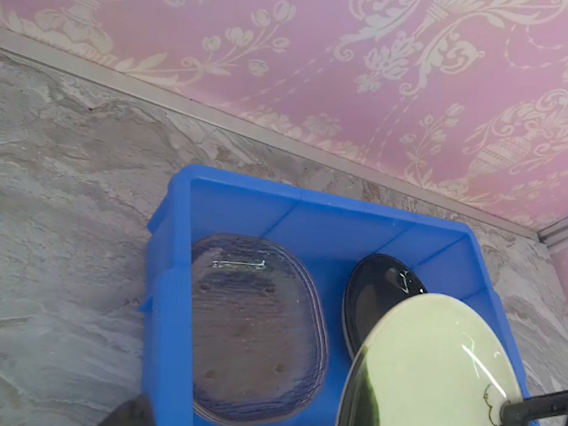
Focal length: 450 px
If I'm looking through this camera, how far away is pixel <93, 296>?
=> about 0.377 metres
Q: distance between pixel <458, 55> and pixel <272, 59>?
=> about 0.210 metres
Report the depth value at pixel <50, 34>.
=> about 0.455 metres
